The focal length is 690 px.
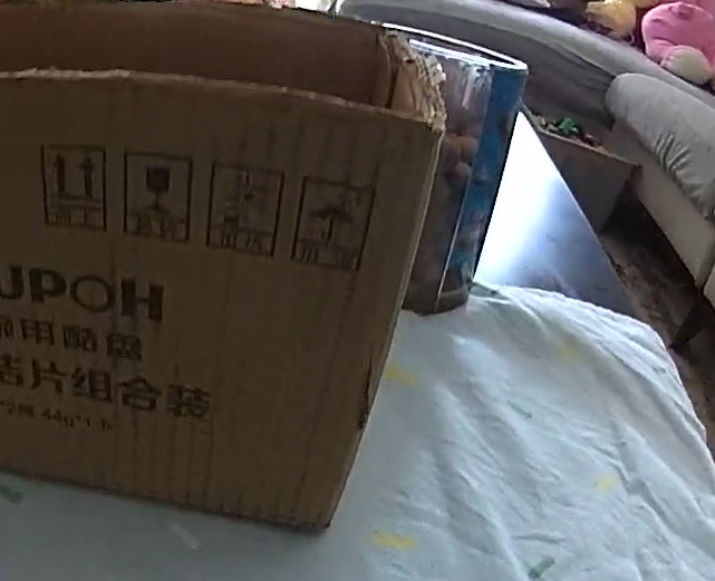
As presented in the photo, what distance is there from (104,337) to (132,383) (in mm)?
18

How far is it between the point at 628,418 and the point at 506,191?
29.0 centimetres

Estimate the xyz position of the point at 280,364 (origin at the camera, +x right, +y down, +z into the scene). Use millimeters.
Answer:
(-22, 21, 191)

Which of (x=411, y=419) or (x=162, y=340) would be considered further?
(x=411, y=419)

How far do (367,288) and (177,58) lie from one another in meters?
0.165

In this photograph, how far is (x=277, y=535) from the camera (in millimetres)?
231

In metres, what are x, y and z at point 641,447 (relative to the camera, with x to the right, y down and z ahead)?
(0.149, 0.068, 0.327)

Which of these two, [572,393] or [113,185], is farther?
[572,393]

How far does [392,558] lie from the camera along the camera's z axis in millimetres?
234

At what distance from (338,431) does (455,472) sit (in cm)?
9.3

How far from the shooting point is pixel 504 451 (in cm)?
29.9

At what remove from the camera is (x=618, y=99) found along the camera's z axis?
5.475 ft

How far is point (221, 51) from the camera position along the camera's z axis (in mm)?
283

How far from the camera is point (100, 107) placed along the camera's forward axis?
15.1cm

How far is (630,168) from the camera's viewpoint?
158.9cm

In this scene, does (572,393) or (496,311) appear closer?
(572,393)

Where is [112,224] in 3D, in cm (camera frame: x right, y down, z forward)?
(-6.1, -1.8, 16.8)

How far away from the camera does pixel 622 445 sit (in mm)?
325

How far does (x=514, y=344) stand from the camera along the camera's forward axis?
0.373 m

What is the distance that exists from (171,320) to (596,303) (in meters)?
0.351

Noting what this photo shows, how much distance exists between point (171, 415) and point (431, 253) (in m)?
0.195

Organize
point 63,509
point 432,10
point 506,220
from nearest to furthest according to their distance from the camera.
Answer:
point 63,509 → point 506,220 → point 432,10

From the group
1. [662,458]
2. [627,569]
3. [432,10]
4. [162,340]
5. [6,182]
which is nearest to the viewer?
[6,182]
